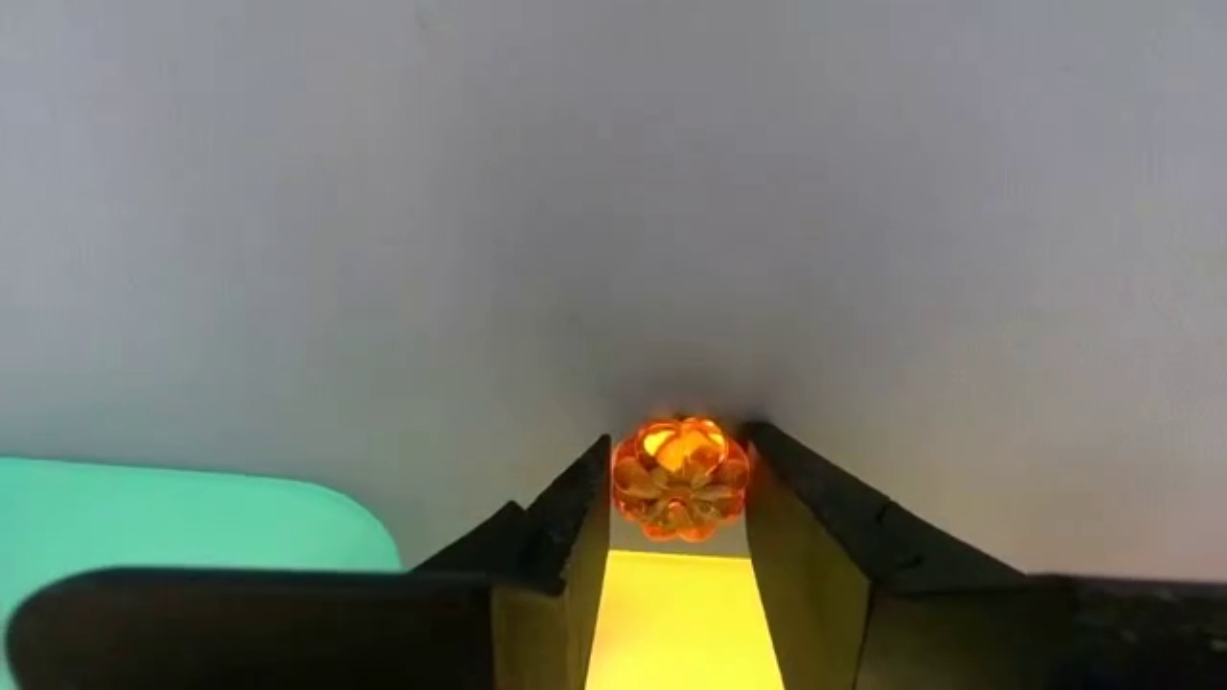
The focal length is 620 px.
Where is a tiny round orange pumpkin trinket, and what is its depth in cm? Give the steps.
Location: (681, 476)
Edges: (682, 416), (682, 539)
Apparent size = 539 - 416 = 123 px
Actual size ~ 2.0 cm
Distance = focal length * actual size / apparent size = 620 * 2.0 / 123 = 10.1 cm
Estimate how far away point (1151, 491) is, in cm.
9.8
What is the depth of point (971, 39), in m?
0.069
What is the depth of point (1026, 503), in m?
0.102
